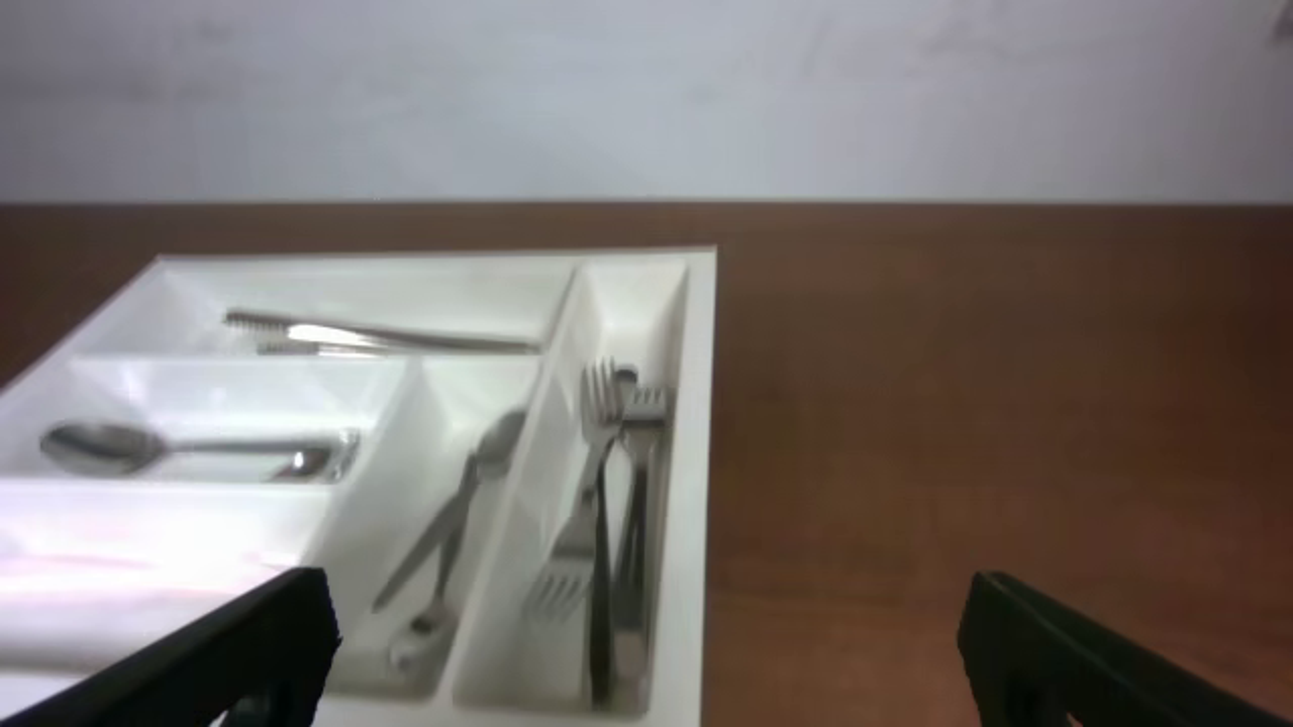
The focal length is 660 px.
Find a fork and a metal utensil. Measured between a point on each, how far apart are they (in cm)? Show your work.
Fork: at (558, 588), depth ≈ 30.8 cm
Metal utensil: at (91, 447), depth ≈ 40.6 cm
Gap in the image plane ≈ 30.9 cm
Depth gap = 40.6 − 30.8 = 9.8 cm
Straight-line distance = √(gap in the image plane² + depth gap²) = √(30.9² + 9.8²) = 32.4 cm
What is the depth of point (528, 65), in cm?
57.5
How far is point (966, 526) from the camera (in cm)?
32.7
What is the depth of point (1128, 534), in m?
0.315
